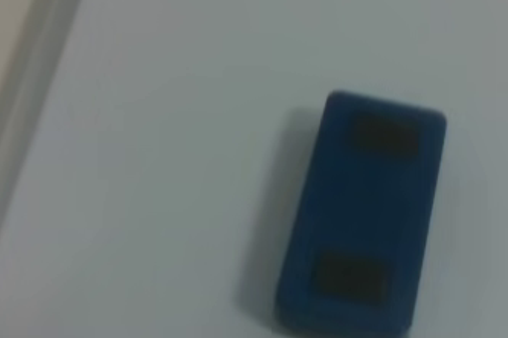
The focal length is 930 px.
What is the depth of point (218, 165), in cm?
42.6
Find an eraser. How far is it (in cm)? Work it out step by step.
Pixel: (362, 220)
Edges: (297, 211), (426, 238)
Apparent span = √((426 - 297)² + (238 - 211)²) = 132 px
Real span ≈ 5.5 cm
Depth = focal length · real span / apparent span = 930 · 5.5 / 132 = 38.8 cm
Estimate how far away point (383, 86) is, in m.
0.44
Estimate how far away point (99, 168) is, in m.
0.42
